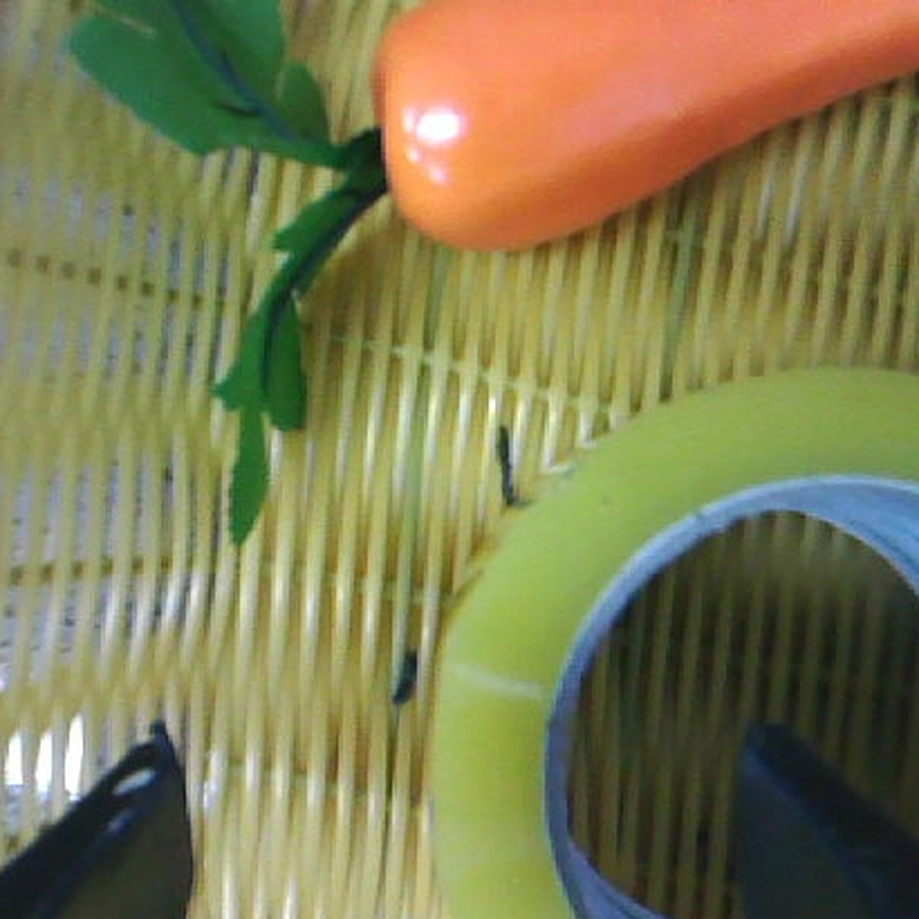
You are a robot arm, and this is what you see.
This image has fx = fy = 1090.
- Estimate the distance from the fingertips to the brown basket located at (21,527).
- around 0.09 metres
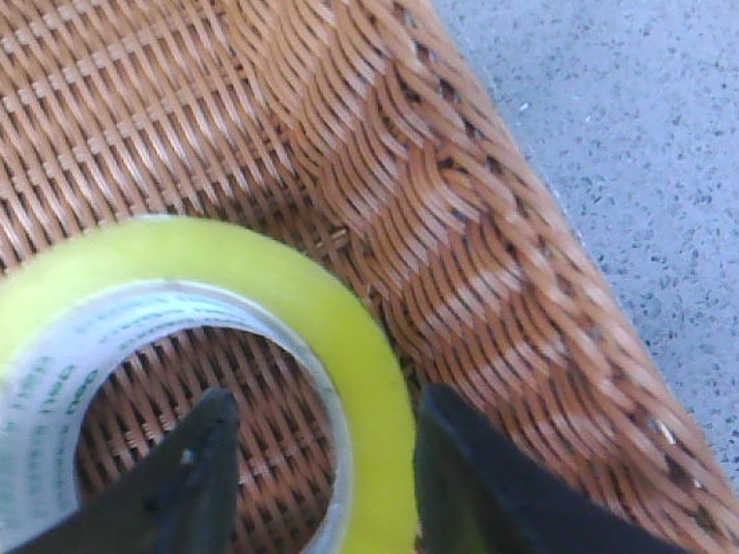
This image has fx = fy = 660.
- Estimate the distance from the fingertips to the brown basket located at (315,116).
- around 0.12 metres
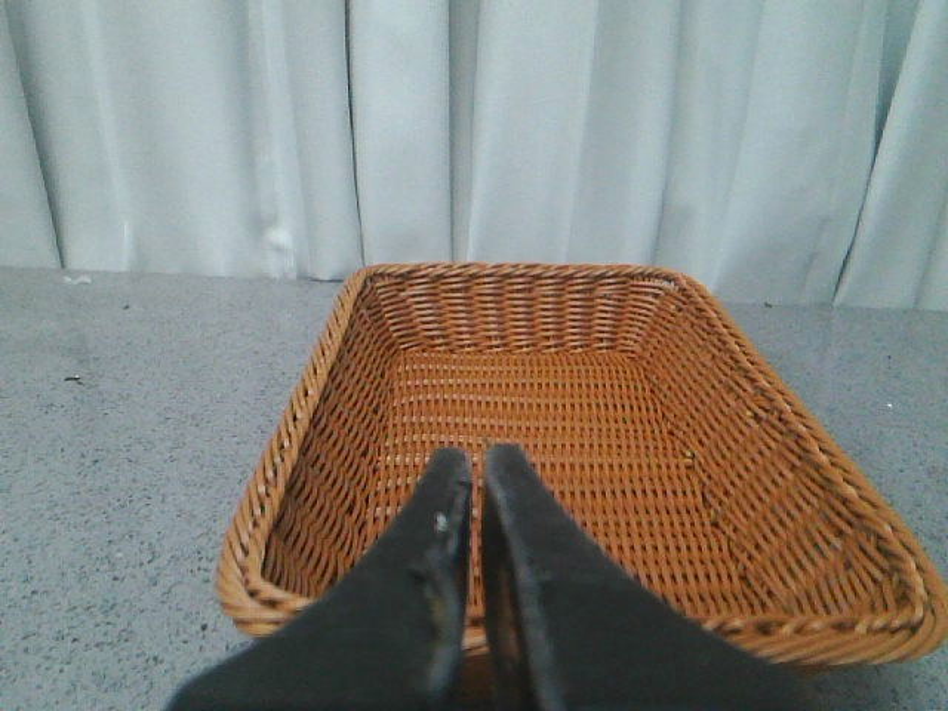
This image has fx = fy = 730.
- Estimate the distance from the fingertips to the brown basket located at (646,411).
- around 0.35 metres
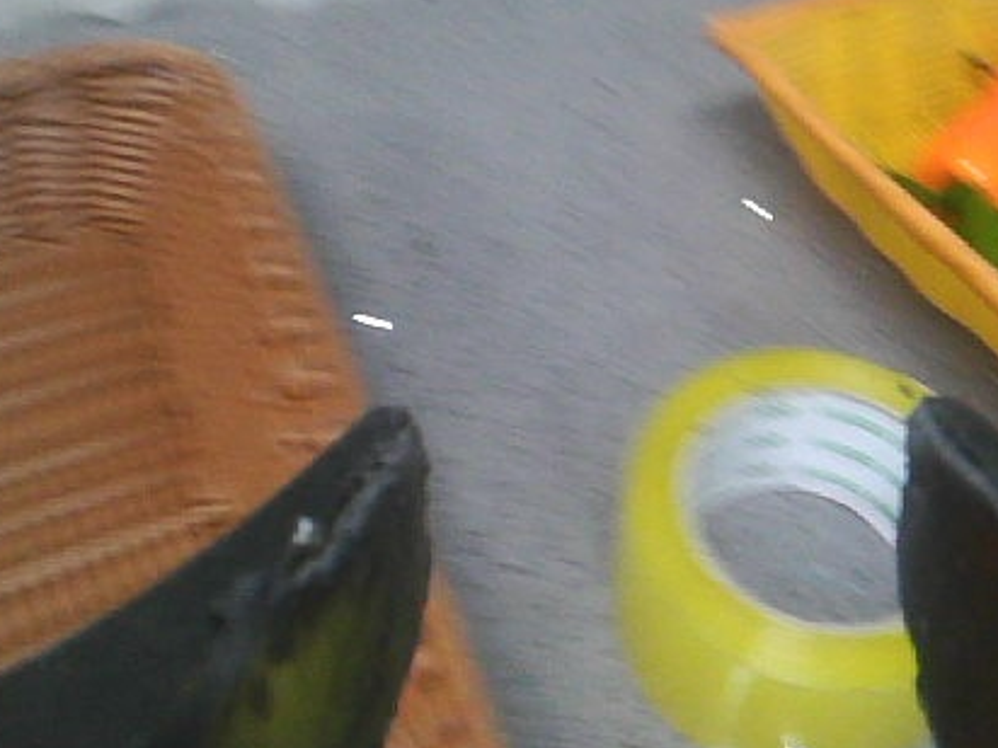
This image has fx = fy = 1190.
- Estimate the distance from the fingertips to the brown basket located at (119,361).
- around 0.31 metres
